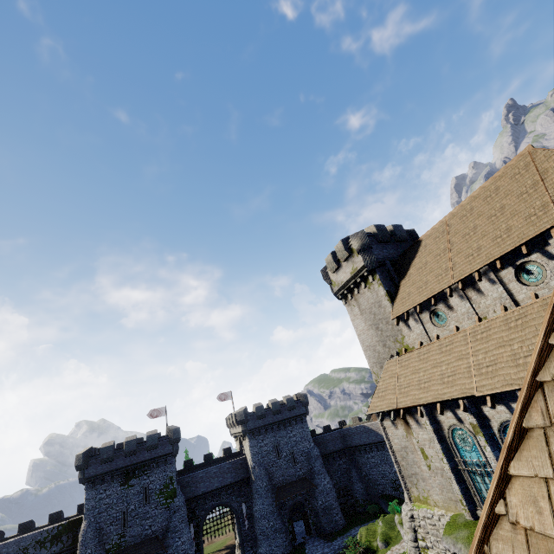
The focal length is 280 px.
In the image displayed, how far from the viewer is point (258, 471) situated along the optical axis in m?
38.2

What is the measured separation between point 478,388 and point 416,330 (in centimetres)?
705

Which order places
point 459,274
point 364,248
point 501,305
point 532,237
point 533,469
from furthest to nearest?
1. point 364,248
2. point 459,274
3. point 501,305
4. point 532,237
5. point 533,469

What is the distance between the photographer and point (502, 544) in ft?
6.82

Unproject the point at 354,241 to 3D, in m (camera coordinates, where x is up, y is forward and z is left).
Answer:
(3.17, 25.06, -7.01)

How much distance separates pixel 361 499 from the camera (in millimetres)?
40594

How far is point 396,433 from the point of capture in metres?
19.3

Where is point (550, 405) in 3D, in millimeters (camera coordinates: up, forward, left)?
(-1006, 2168, -2144)

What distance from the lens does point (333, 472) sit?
1698 inches

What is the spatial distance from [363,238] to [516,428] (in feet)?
77.8

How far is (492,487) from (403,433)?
65.1 feet

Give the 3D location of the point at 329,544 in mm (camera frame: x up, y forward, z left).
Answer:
(-32310, 33406, -6316)

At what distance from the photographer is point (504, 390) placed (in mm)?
12398

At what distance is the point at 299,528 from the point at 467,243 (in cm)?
4604

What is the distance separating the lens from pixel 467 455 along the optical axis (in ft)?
48.8

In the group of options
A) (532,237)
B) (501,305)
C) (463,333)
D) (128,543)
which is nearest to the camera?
(532,237)

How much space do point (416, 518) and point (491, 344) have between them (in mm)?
12433

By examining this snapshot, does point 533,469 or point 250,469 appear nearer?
point 533,469

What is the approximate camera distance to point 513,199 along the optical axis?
15633 millimetres

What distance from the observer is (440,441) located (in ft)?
52.1

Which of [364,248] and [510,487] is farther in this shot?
[364,248]

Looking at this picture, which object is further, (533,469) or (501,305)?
(501,305)

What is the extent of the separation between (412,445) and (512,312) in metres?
10.6
